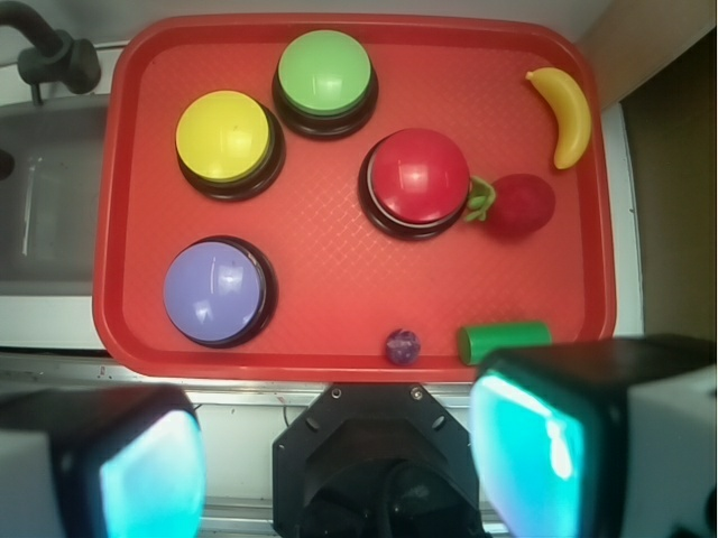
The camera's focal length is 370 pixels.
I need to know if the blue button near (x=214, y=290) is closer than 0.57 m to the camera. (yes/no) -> yes
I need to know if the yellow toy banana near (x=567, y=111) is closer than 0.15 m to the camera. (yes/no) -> no
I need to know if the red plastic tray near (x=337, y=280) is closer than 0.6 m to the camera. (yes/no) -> yes
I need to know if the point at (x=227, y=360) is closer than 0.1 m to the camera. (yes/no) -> no
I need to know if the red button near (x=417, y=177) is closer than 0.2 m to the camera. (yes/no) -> no
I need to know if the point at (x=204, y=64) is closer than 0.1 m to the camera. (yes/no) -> no
